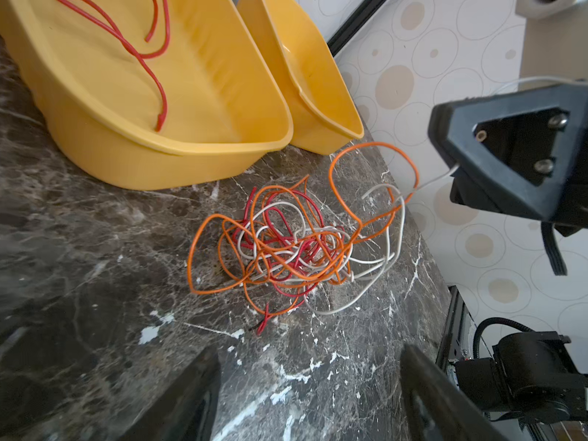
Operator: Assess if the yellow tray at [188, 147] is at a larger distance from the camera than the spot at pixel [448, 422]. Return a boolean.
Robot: true
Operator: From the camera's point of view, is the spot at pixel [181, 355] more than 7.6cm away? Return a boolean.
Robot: true
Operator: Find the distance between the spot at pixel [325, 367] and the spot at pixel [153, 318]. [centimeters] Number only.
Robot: 14.8
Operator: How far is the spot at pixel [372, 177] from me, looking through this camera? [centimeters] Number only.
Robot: 51.2
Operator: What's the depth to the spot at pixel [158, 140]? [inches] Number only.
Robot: 4.8
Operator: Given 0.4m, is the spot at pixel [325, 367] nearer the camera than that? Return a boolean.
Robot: true
